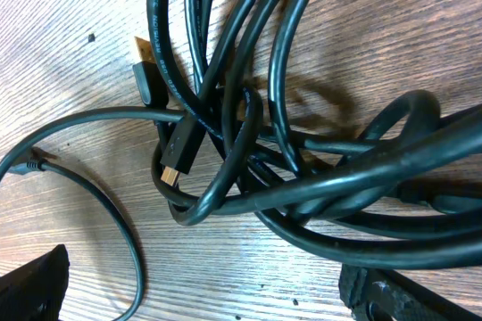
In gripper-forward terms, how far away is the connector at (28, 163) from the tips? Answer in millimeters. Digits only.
122
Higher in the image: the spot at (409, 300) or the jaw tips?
the jaw tips
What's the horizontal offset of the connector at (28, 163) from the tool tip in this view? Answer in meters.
left by 0.136
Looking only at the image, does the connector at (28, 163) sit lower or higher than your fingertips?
higher
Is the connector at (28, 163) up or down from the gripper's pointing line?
down
